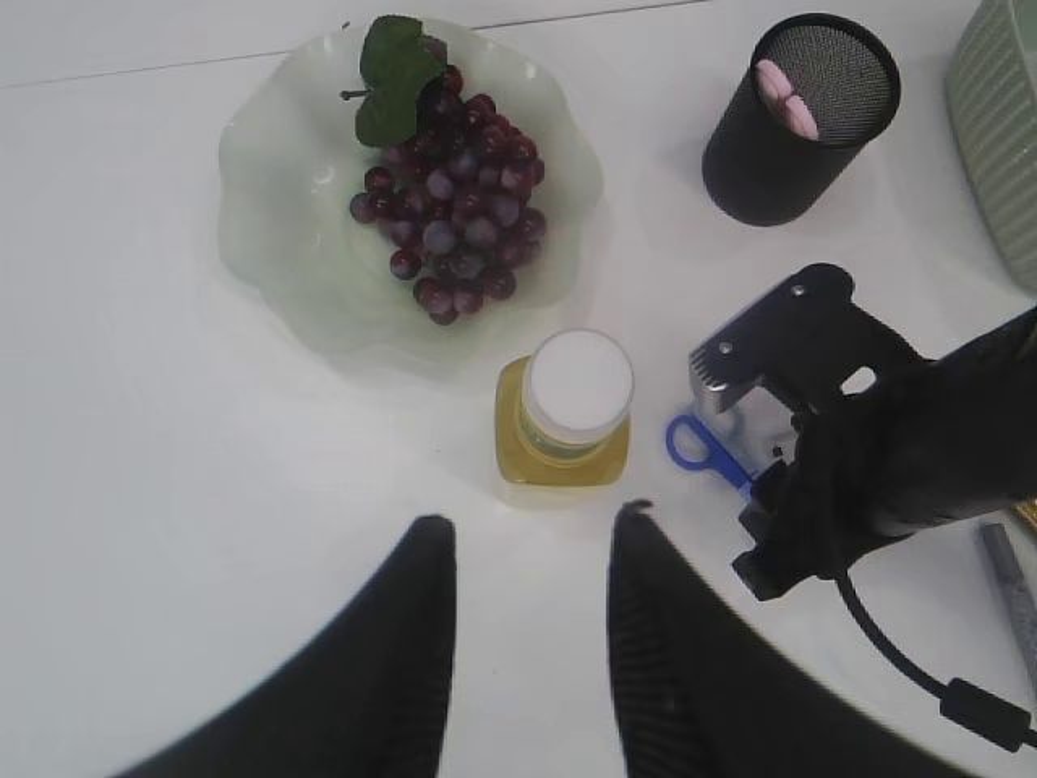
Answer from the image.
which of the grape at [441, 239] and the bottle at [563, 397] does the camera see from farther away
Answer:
the grape
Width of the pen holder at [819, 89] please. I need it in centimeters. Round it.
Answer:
8 cm
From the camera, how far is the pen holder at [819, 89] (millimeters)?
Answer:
452 mm
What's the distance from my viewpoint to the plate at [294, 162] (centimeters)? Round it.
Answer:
49 cm
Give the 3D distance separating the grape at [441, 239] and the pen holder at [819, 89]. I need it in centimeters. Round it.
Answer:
23 cm
